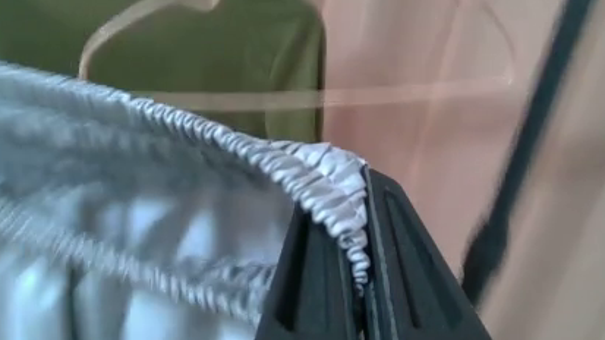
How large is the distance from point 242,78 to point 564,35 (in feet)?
1.221

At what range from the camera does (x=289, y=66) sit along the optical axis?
2.021ft

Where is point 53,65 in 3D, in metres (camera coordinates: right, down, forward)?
(-0.252, -0.105, 0.491)

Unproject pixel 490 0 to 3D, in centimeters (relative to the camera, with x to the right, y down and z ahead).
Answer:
(23.1, -20.8, 58.9)

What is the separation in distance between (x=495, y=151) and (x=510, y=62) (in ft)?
0.399

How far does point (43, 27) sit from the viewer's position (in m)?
0.483

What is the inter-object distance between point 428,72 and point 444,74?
0.070 feet

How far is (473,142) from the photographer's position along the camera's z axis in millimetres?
660

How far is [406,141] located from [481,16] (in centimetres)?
19.2

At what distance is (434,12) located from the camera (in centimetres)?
61.8

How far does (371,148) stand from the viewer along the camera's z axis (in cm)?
71.9

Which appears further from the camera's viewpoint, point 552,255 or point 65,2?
point 552,255

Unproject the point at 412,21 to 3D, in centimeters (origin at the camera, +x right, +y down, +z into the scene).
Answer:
(14.5, -19.4, 63.1)

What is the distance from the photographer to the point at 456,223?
0.714 meters

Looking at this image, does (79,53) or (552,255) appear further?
(552,255)

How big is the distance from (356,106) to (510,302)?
1.310ft

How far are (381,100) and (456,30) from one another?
0.136m

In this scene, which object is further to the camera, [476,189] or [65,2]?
[476,189]

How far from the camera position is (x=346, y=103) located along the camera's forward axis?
2.324ft

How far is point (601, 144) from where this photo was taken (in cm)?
61.2

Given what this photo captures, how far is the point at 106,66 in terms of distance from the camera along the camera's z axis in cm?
52.3
